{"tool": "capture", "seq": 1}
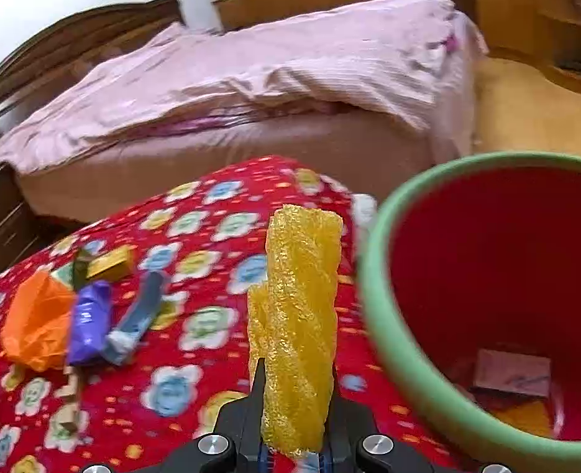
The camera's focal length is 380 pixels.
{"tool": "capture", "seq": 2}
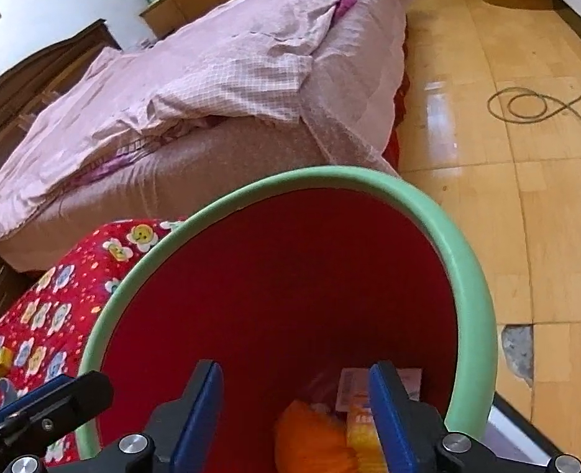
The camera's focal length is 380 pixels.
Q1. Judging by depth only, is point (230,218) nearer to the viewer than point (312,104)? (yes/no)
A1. Yes

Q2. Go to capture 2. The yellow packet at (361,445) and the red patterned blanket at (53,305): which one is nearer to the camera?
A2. The yellow packet

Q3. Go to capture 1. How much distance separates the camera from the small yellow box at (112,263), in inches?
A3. 12.2 inches

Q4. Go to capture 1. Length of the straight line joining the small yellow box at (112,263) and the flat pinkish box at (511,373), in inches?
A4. 16.5 inches

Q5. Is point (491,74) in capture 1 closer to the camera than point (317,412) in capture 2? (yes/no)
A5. No

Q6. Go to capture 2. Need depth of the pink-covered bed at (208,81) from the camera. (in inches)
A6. 26.6 inches

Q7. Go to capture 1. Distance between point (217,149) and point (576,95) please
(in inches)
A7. 81.1 inches

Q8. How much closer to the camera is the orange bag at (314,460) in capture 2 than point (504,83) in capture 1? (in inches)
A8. 63.7 inches

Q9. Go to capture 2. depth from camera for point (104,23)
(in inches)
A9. 100.3 inches

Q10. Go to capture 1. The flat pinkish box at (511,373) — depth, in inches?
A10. 13.9 inches

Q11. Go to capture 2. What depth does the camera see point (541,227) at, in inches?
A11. 30.0 inches

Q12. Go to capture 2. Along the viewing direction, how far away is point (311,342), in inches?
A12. 14.4 inches

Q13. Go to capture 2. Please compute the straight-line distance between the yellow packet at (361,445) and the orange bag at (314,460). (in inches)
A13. 2.2 inches

